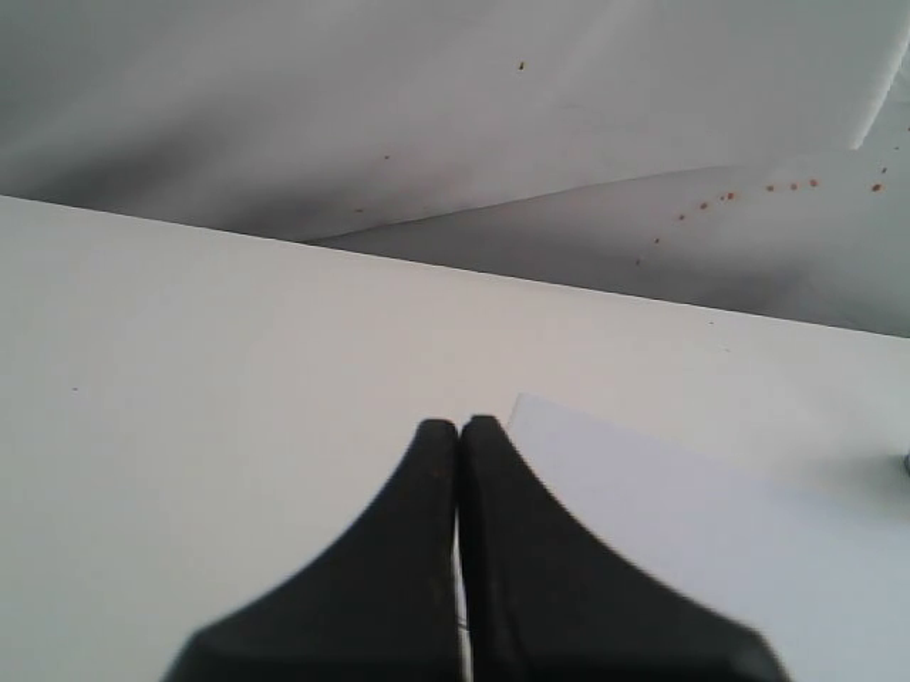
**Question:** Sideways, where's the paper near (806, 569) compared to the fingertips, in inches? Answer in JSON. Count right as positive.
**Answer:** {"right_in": 9.0}

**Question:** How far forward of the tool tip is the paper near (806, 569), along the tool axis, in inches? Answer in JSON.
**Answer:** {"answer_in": 10.6}

